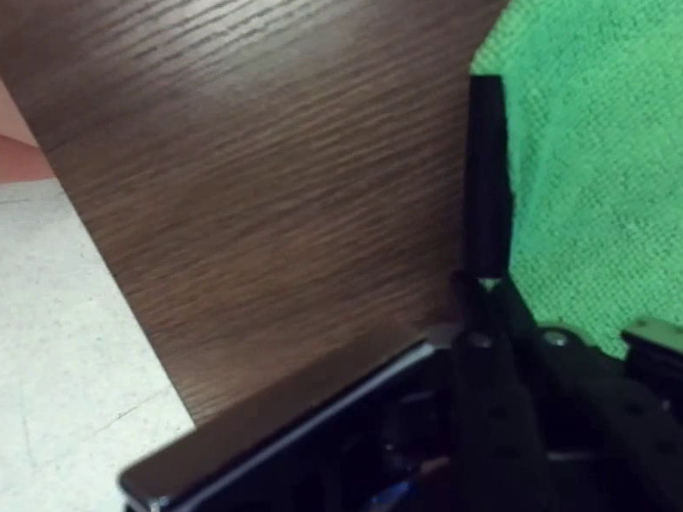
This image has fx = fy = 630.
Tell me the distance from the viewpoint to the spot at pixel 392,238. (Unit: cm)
Estimated at 20.0 centimetres.
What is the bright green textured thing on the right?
A piece of cloth
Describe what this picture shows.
A black robot gripper is over a dark wood-grain table at the edge of a green cloth, with a pale floor visible at the lower left.
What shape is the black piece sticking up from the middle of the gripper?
A long, narrow rectangle
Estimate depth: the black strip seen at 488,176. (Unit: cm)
Approximately 16.1 centimetres.
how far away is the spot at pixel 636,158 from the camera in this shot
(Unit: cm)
Maybe 18.2 centimetres.
